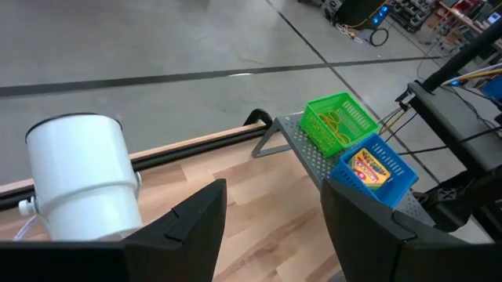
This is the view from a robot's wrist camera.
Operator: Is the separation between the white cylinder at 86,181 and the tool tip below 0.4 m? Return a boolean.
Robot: True
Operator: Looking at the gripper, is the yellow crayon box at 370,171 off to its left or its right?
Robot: Right
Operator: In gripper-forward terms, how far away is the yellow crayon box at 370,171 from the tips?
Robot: Approximately 337 mm
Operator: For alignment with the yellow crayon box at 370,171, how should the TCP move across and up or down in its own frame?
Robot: Right 211 mm; down 158 mm
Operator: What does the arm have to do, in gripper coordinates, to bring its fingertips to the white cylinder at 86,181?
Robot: Left 192 mm; down 77 mm; forward 147 mm
